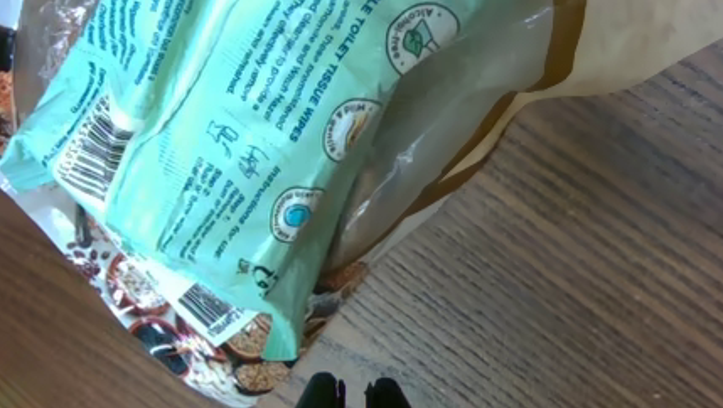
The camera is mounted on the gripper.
1. How far is pixel (x=192, y=73) from me, looking through this camera (inches)? Spell it out.
four inches
2. Which is nearer to the camera, would you say: pixel (x=115, y=351) or the teal packet near (x=290, y=88)?
the teal packet near (x=290, y=88)
3. Estimate the distance that separates pixel (x=450, y=167) and the barcode near (x=88, y=155). Give it in inches. Spell it out.
three inches
4. How far is the barcode near (x=88, y=155) from where the picture was taken (inches)? Spell it out.
five inches
